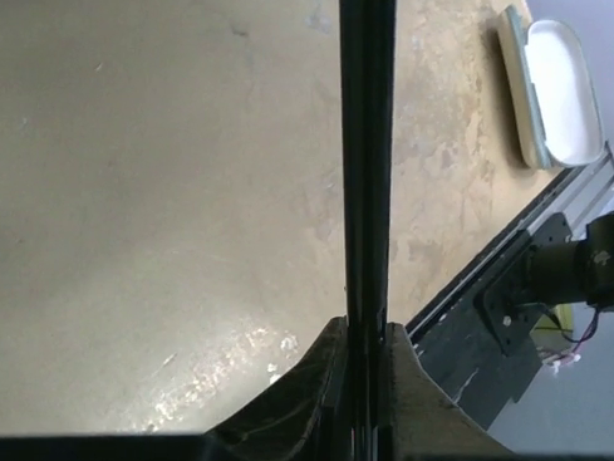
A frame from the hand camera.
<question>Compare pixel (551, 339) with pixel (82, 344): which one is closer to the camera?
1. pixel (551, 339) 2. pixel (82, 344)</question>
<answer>2</answer>
